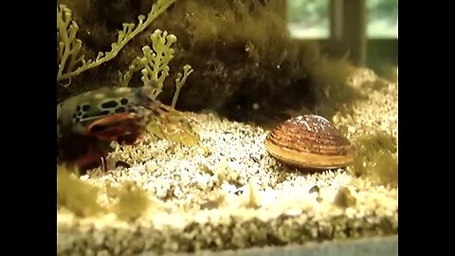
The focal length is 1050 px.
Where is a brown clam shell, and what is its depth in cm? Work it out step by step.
Pixel: (309, 143)
Edges: (266, 137), (353, 151)
Size in the image = √((353 − 266)² + (151 − 137)²) = 88 px
Real size ≈ 4.3 cm
Depth = focal length × real size ÷ size in the image = 1050 × 4.3 ÷ 88 = 51.3 cm
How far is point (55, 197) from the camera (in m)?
0.492
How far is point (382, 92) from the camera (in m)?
0.528
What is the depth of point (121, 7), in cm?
50.3
